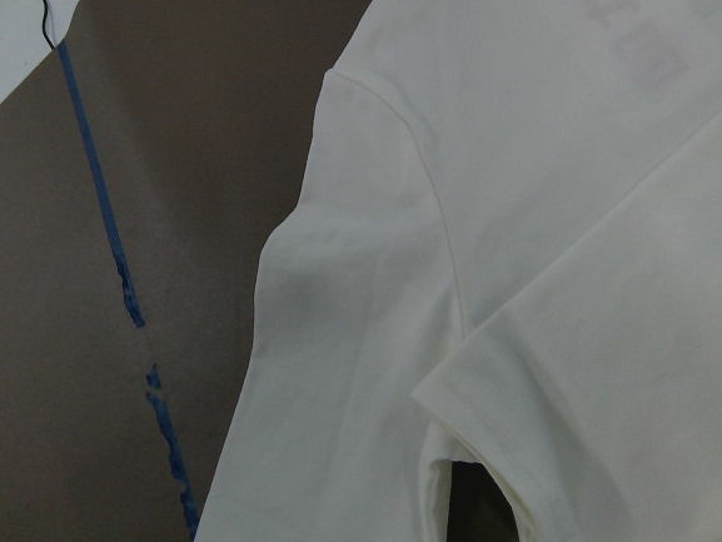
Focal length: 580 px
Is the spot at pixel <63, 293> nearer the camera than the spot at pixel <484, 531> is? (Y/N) N
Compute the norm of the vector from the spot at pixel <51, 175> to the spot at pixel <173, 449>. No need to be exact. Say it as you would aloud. two hundred thirty-nine millimetres
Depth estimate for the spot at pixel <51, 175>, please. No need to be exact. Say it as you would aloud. four hundred forty-three millimetres
